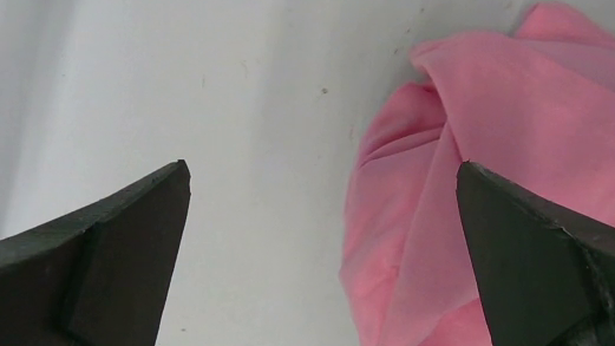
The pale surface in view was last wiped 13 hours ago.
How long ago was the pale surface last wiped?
13 hours ago

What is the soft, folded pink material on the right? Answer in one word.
Cloth

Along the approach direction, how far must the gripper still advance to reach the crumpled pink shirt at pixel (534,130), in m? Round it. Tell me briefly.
Estimated 0.05 meters.

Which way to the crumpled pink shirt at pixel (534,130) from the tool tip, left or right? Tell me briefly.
Right, I think.

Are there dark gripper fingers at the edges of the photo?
Yes, a dark finger shows at the lower left and another at the lower right.

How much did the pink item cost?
Can't tell from the photo.

